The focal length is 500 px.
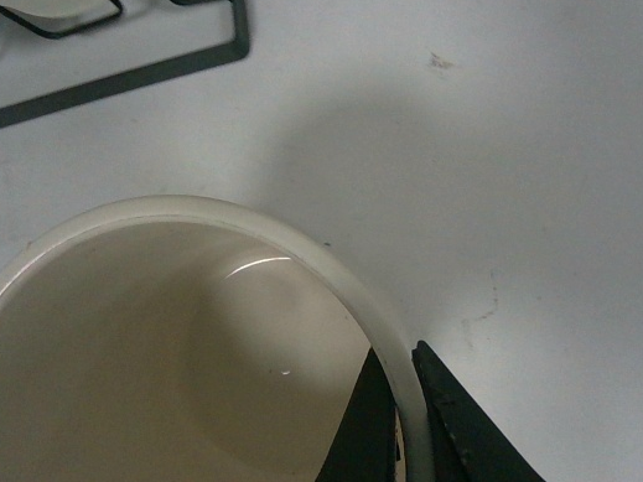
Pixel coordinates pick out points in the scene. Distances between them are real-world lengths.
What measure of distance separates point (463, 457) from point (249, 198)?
0.15 metres

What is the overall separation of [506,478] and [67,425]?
0.10m

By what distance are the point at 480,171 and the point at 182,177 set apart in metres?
0.12

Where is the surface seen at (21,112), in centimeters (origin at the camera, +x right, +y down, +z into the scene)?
(-14.1, -6.1, 23.6)

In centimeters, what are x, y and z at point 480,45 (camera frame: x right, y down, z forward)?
(6.1, -7.5, 18.6)

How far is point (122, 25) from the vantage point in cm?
22.5

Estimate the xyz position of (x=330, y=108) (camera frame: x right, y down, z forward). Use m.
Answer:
(0.004, -0.054, 0.199)

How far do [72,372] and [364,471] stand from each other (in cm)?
8.3

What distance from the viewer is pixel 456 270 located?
17.7 cm

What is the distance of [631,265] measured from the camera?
6.38 inches

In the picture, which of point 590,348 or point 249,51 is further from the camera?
point 249,51

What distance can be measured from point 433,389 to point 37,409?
8.5 centimetres

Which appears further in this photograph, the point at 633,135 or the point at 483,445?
the point at 633,135

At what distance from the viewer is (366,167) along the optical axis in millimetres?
192

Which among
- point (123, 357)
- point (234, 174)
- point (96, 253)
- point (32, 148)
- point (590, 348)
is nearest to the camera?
point (96, 253)

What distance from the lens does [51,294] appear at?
0.10m

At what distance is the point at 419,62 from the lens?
0.19 m

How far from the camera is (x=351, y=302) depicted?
8.1cm

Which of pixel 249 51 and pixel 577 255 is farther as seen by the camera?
pixel 249 51

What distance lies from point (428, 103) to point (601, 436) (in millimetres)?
132

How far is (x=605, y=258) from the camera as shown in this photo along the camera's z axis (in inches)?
6.48

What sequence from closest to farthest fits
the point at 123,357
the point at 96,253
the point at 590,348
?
the point at 96,253 < the point at 123,357 < the point at 590,348

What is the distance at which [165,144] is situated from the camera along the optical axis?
0.713 ft
